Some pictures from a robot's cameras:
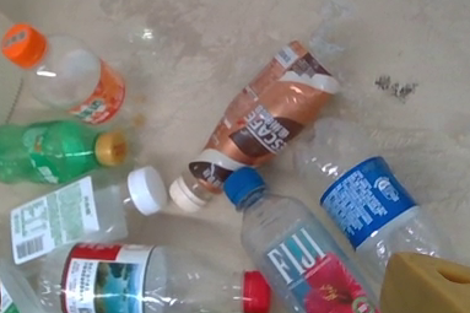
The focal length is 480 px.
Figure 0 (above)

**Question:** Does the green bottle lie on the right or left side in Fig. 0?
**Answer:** left

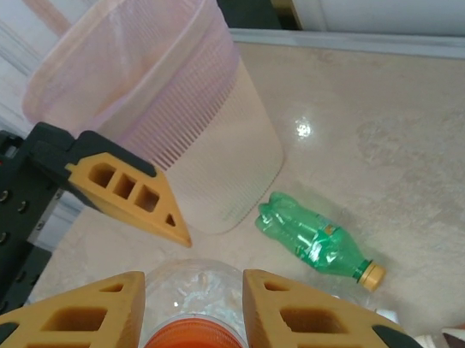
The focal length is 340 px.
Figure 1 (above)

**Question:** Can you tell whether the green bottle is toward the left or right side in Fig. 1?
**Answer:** right

